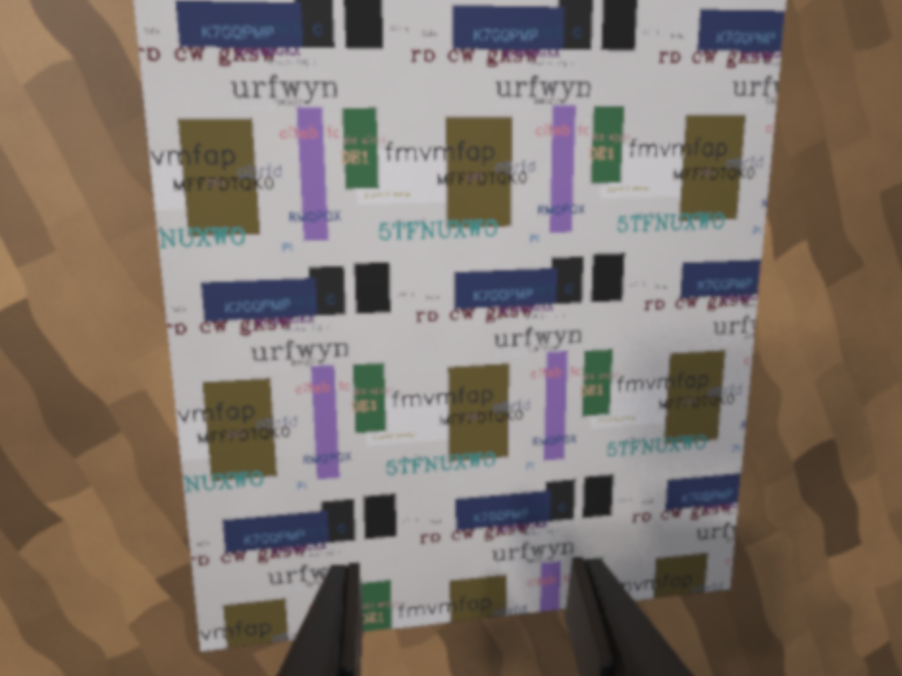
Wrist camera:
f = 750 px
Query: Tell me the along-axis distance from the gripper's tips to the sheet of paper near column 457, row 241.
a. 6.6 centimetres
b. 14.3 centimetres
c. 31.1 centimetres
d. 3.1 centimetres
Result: b
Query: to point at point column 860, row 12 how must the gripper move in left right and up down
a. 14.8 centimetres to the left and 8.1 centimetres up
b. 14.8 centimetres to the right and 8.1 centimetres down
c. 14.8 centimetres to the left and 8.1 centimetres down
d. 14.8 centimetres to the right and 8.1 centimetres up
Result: d
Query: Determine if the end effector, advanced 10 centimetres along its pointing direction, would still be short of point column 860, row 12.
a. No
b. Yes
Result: b
